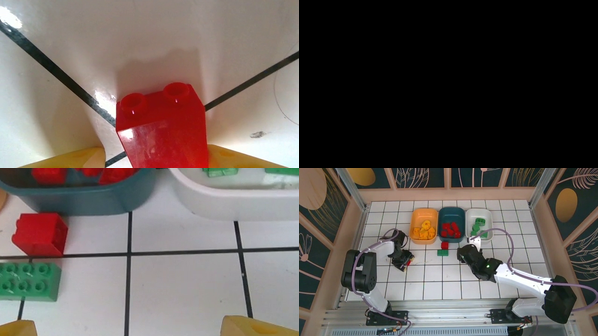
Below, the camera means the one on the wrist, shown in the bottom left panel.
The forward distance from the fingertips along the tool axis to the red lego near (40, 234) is 170 mm.
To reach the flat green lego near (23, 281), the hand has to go left.
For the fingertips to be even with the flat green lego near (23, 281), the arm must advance 143 mm.
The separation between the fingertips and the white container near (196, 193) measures 162 mm.
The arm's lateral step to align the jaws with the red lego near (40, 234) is 76 mm left.
